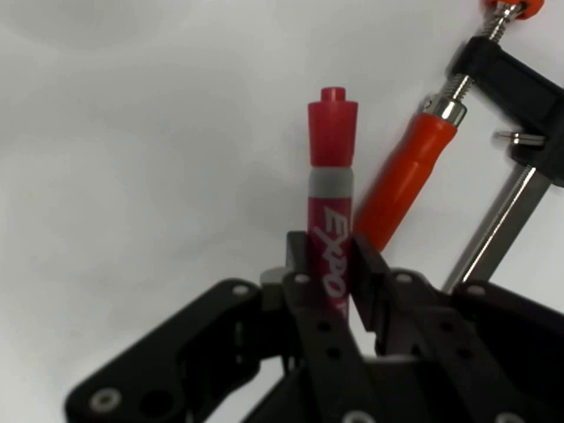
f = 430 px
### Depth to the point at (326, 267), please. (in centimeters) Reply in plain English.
The depth of the point at (326, 267) is 15.9 centimeters.

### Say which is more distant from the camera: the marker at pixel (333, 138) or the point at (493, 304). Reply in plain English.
Checking the marker at pixel (333, 138) against the point at (493, 304), the farther from the camera turns out to be the marker at pixel (333, 138).

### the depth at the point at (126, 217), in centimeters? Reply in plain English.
Looking through the camera, the point at (126, 217) is about 23.3 centimeters away.

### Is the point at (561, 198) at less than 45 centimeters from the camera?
yep

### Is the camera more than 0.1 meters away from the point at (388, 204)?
yep

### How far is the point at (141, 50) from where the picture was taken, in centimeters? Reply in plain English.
The distance between the lens and the point at (141, 50) is 21.1 centimeters.

